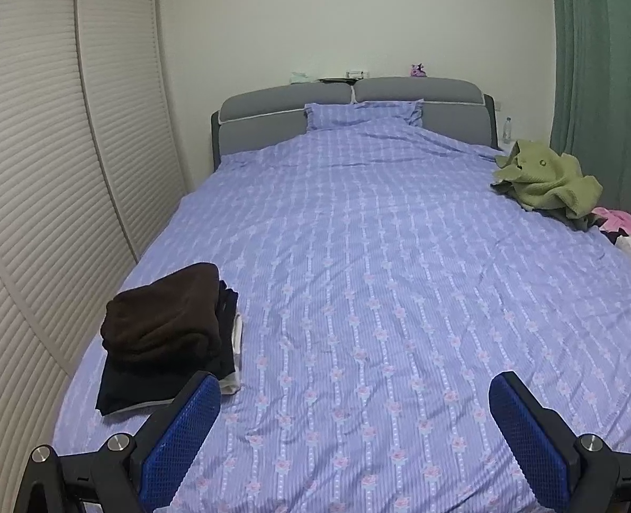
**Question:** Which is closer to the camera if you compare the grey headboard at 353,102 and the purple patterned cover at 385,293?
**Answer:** purple patterned cover

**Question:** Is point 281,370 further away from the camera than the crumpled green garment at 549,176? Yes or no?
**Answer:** No.

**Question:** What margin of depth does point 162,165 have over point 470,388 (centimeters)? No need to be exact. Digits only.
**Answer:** 160

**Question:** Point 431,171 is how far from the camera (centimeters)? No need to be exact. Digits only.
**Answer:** 135

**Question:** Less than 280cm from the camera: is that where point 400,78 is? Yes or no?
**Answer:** Yes.

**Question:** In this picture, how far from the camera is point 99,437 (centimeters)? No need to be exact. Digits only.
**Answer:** 48

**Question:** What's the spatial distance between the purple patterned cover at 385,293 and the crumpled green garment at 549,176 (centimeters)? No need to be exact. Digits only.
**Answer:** 86

